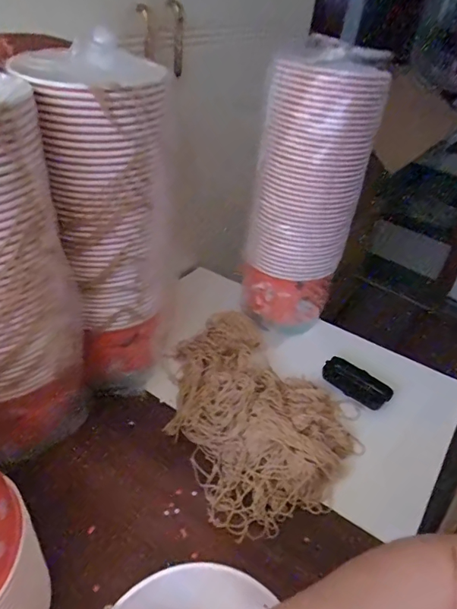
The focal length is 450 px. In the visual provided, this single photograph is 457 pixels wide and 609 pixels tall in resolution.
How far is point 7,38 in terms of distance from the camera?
0.488m

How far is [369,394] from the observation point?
2.408 feet

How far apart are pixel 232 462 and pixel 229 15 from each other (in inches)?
24.32

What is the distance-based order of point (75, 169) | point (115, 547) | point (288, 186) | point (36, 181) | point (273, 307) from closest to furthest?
1. point (36, 181)
2. point (75, 169)
3. point (115, 547)
4. point (288, 186)
5. point (273, 307)

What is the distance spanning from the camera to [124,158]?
47.8cm

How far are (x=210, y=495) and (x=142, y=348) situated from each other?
0.230m

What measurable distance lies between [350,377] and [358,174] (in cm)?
32.3

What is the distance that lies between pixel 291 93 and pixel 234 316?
0.357 m

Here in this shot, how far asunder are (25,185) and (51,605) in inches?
16.39

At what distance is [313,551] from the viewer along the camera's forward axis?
20.66 inches

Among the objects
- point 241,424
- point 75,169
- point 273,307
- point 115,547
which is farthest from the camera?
point 273,307

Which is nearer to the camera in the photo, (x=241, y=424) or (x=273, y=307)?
(x=241, y=424)

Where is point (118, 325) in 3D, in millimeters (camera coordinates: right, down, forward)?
(-146, 28, 602)

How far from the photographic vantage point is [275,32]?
1.911 feet

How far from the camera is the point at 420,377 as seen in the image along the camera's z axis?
2.691ft

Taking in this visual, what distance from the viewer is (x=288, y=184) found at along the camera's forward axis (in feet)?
2.305

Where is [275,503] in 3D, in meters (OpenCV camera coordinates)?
(0.058, 0.246, 0.557)

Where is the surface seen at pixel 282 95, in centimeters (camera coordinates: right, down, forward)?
(7.5, -29.3, 63.1)

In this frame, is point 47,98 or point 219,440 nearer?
point 47,98

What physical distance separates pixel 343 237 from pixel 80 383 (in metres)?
0.462

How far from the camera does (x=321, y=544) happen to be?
531 millimetres

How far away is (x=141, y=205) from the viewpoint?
0.523m

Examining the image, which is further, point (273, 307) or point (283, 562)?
point (273, 307)
